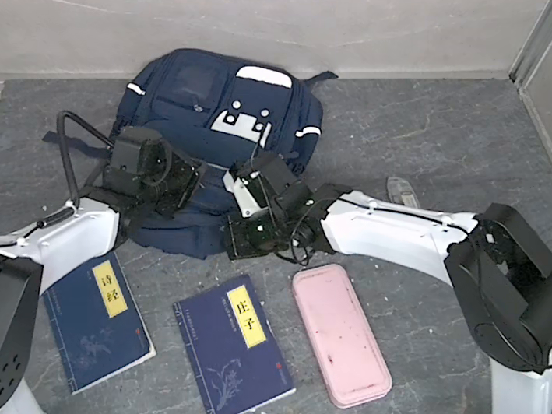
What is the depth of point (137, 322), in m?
0.872
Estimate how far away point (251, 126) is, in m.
1.091
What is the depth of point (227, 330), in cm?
87.1
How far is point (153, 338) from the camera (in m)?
0.872
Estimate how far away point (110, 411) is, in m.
0.813
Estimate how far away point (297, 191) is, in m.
0.752
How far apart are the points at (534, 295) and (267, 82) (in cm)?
69.6
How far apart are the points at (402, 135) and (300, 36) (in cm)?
29.2
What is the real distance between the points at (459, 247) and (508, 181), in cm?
63.5
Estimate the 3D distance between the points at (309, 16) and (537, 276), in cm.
73.7
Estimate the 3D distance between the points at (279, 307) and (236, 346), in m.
0.095
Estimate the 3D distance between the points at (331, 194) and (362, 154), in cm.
42.0
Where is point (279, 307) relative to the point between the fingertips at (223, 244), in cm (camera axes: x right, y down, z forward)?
8.8, 9.7, -2.0
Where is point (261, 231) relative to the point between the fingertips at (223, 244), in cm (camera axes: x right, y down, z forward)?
5.3, -4.4, -12.4
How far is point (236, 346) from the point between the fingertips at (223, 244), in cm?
15.7
